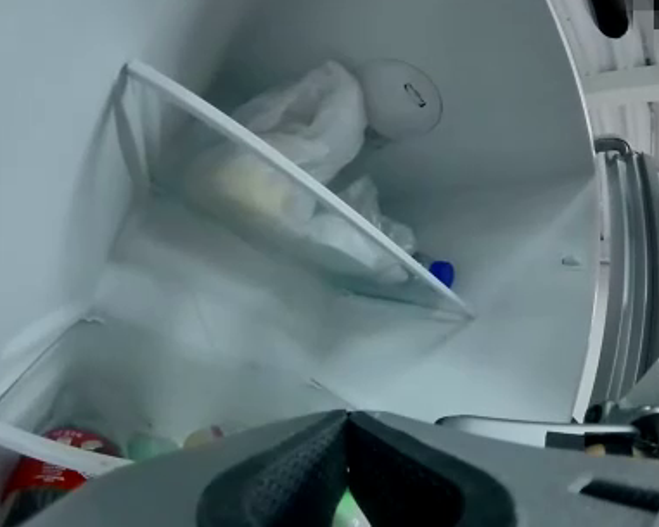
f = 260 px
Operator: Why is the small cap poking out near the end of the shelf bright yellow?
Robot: It isn't yellow; the small cap there is blue.
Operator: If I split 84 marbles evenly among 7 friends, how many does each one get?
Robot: Each friend gets 12 marbles.
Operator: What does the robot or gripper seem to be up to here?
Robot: Reaching into a fridge
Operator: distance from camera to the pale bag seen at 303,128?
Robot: The pale bag seen at 303,128 appears at a camera distance of 29.0 cm.
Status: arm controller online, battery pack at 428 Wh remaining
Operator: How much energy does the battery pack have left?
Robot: 428 Wh
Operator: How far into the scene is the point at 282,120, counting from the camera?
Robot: The distance from the camera to the point at 282,120 is 28.6 cm.
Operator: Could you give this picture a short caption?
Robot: Gripper's view inside a white refrigerator
